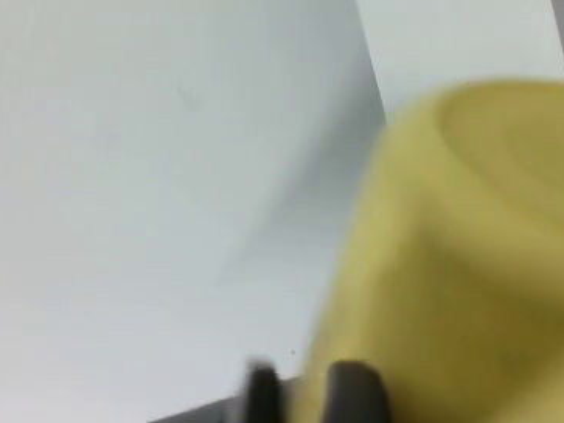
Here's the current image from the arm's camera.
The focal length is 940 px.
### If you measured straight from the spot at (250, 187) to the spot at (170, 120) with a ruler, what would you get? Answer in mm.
125 millimeters.

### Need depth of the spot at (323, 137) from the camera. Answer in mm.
1116 millimeters.

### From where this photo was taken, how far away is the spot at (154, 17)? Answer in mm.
1040 millimeters.

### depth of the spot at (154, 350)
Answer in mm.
1098 millimeters.

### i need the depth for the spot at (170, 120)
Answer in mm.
1066 millimeters.

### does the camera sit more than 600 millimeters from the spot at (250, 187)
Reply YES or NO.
YES.

